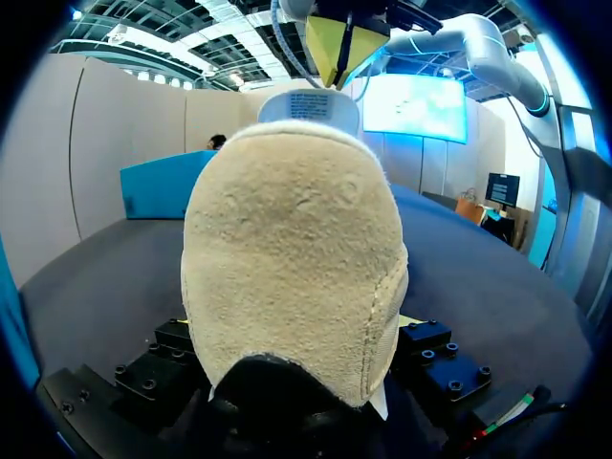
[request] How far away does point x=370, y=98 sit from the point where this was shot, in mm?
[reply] Approx. 1626 millimetres.
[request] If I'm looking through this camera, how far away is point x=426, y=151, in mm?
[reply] Approx. 1718 millimetres.
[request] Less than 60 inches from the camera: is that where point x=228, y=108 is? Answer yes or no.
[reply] No.
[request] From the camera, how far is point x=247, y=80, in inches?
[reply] Approx. 136.7 inches.
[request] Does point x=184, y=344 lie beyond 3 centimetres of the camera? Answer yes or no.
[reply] Yes.
